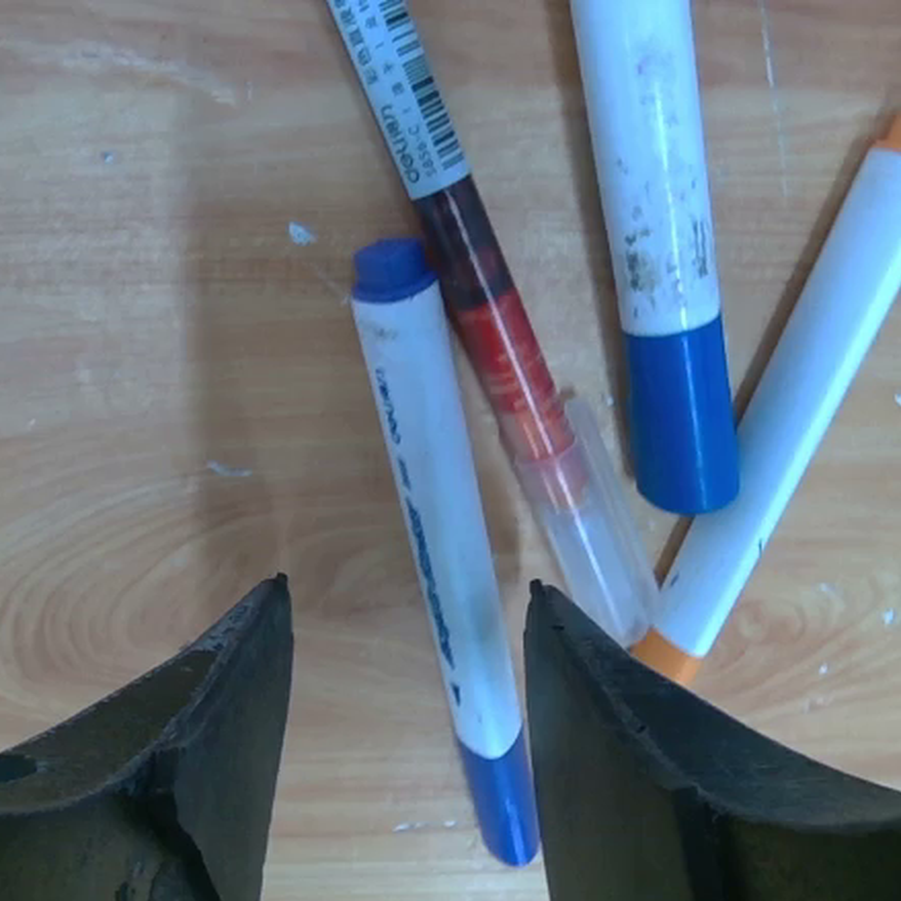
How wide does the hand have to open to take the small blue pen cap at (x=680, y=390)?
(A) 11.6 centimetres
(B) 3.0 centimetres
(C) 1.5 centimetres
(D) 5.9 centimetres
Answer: C
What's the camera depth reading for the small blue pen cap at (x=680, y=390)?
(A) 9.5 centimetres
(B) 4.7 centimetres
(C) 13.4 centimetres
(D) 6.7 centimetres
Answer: C
